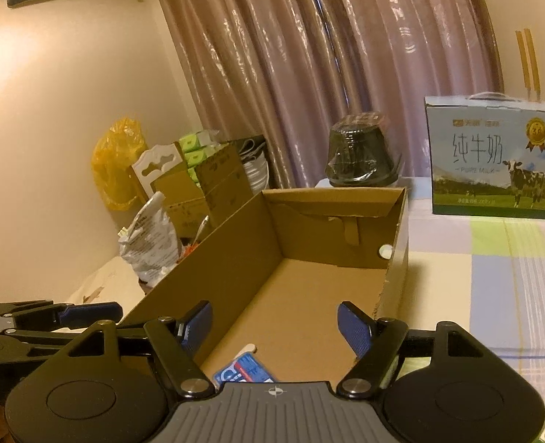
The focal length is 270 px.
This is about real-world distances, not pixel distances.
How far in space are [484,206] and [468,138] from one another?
0.128 metres

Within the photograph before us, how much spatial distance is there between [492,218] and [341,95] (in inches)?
43.31

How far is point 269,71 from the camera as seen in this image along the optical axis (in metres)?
1.387

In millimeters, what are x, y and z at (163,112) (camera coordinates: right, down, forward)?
(-732, -740, 1651)

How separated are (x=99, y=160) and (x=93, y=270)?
61.0cm

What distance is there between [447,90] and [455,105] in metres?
1.001

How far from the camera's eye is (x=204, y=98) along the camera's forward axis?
170.5cm

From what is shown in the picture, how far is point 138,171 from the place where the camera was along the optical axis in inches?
48.11

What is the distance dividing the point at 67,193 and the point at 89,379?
1530 mm

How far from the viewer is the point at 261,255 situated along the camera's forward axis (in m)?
0.412

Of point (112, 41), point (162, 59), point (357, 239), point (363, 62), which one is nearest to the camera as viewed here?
point (357, 239)

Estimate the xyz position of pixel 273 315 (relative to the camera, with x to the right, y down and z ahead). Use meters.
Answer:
(0.001, 0.128, 0.359)

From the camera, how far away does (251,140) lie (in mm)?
1537

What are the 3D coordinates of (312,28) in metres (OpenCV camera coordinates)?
(0.201, -0.997, 1.148)

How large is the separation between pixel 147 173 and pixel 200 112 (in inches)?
28.07

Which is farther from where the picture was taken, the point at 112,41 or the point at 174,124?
the point at 174,124

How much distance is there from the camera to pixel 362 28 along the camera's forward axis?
105.4 centimetres

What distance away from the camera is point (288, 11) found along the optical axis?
3.775 ft

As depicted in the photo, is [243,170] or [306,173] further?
[306,173]

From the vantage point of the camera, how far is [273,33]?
1251 mm

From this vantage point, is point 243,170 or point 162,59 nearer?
point 243,170

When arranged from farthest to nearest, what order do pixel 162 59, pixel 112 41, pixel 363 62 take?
1. pixel 162 59
2. pixel 112 41
3. pixel 363 62

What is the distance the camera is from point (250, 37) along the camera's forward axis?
1301mm
